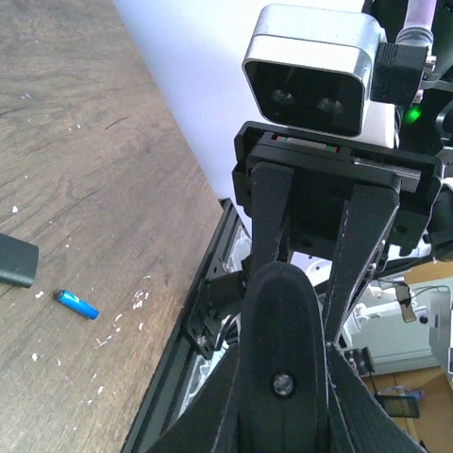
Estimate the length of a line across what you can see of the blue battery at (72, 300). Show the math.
Actual span ≈ 4.4 cm
Edge pixels: (56, 291), (97, 316)
Apparent span = √((97 - 56)² + (316 - 291)²) = 48 px
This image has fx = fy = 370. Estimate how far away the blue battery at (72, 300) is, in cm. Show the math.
Depth = focal length × actual span / apparent span = 370 × 4.4 / 48 = 33.9 cm
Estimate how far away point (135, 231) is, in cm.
47.5
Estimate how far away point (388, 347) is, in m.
3.534
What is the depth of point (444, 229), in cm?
47.4
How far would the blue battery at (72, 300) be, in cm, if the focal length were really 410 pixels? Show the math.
Depth = focal length × actual span / apparent span = 410 × 4.4 / 48 = 37.6 cm
